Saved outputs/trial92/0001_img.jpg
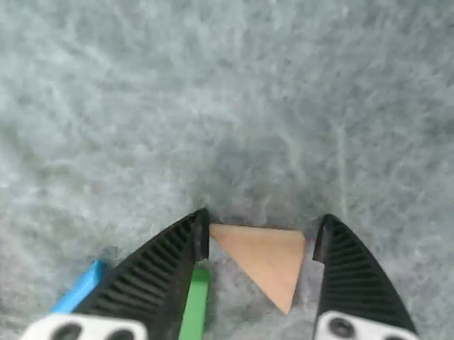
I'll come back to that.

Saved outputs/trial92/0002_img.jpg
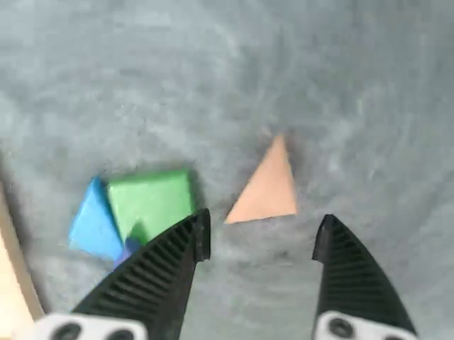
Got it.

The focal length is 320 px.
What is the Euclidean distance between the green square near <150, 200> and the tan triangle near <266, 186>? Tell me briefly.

Roughly 55 millimeters.

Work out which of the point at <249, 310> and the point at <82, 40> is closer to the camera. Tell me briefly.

Looks like the point at <82, 40>.

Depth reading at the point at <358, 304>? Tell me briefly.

Looks like 83 millimeters.

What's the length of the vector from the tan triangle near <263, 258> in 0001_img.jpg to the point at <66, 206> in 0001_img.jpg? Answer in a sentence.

It's about 74 millimeters.

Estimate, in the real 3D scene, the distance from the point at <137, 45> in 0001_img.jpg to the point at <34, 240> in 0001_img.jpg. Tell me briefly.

Straight line: 82 millimeters.

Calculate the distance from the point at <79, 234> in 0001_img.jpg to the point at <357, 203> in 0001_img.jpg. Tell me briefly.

Close to 102 millimeters.

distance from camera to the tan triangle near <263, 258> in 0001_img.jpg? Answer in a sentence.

I'd estimate 118 millimeters.

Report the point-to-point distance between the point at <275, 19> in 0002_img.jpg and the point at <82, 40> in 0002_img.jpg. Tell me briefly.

Just about 79 millimeters.

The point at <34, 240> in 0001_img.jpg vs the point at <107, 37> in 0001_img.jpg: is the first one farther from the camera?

Yes.

